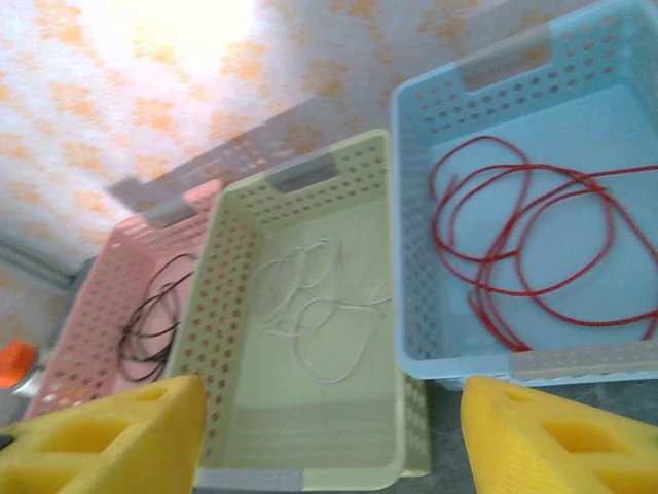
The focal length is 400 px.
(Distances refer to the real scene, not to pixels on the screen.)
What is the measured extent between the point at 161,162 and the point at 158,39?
7.00 inches

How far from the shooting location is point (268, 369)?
391mm

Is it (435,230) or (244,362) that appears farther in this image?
(244,362)

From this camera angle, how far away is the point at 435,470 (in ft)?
0.91

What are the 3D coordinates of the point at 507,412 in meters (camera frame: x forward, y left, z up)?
(0.072, -0.032, -0.030)

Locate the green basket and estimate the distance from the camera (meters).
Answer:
[236, 341], 0.415 meters

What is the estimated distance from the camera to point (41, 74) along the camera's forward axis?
461mm

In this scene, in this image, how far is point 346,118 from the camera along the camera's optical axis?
0.50 meters

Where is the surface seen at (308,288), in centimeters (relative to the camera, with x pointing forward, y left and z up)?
(42.3, 2.5, -4.7)

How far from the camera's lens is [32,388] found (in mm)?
457

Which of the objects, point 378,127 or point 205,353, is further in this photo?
point 378,127

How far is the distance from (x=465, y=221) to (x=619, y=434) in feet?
1.05

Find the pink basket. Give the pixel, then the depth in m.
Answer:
(93, 309), 0.505 m

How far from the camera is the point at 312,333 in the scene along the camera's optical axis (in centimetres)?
38.9

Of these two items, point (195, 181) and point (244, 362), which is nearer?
point (244, 362)

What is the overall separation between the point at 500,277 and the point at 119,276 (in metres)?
0.48

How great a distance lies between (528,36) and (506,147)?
98 millimetres

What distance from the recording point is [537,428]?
67 millimetres

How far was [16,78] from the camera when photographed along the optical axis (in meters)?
0.47

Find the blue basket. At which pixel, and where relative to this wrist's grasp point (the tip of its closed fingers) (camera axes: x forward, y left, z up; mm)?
(432, 206), offset (308, -98, 72)
